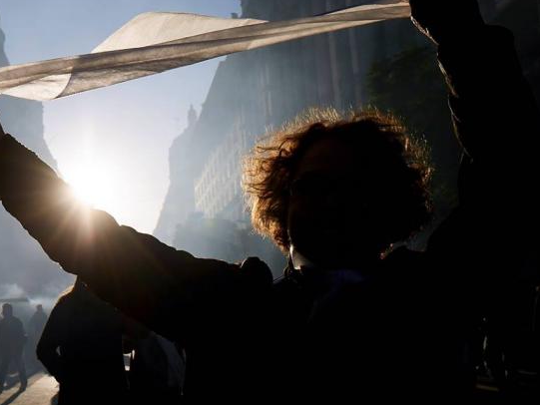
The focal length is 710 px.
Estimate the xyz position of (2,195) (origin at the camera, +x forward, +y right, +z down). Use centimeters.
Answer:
(134, -53, -1)

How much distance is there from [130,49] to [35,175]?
1.87 ft

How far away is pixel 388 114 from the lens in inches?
79.5

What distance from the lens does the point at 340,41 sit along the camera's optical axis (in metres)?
35.2

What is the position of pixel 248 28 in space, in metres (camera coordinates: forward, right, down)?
(1.91, -0.06, -0.47)

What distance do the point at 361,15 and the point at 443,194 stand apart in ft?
54.8

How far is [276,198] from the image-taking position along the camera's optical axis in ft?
6.14

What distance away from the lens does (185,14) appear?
2032 millimetres

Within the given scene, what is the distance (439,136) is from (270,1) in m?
34.1

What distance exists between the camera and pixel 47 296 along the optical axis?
2550 inches

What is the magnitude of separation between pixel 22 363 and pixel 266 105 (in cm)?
4081

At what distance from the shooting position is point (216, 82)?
7975cm

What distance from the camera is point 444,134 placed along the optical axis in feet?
69.6

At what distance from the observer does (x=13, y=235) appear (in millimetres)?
69300

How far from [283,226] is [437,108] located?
18.6 meters

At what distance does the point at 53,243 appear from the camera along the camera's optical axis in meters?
1.31

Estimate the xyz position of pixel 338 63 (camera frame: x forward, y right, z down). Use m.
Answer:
(35.46, 3.25, -6.79)

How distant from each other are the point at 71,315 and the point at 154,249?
3950 mm
